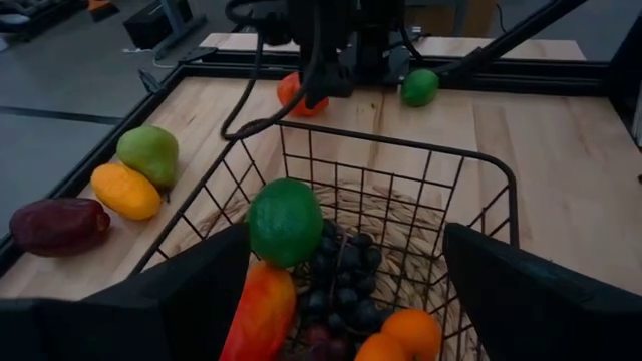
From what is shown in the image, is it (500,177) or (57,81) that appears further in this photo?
(57,81)

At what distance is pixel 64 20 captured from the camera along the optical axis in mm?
3314

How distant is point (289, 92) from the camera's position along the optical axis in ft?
1.595

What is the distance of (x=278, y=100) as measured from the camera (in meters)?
0.552

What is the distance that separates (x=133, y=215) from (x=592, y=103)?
65.1cm

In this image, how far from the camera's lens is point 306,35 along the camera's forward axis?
294mm

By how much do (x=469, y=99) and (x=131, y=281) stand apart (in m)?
0.543

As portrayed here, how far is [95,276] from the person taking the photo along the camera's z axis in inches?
14.10

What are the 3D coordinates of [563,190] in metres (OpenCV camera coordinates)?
(0.285, 0.008, 0.381)

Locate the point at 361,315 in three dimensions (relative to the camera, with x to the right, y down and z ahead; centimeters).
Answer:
(3.1, 10.5, 25.7)

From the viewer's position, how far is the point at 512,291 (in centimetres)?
7.5

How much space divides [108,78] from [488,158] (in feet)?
9.556

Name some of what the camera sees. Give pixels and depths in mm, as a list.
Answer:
- mango (260,311): 233 mm
- green fruit (284,221): 265 mm

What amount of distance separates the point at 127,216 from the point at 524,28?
56.8cm

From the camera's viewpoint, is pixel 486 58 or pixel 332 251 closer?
pixel 332 251

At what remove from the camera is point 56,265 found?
37.1cm

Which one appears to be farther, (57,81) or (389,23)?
(57,81)

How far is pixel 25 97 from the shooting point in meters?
2.350
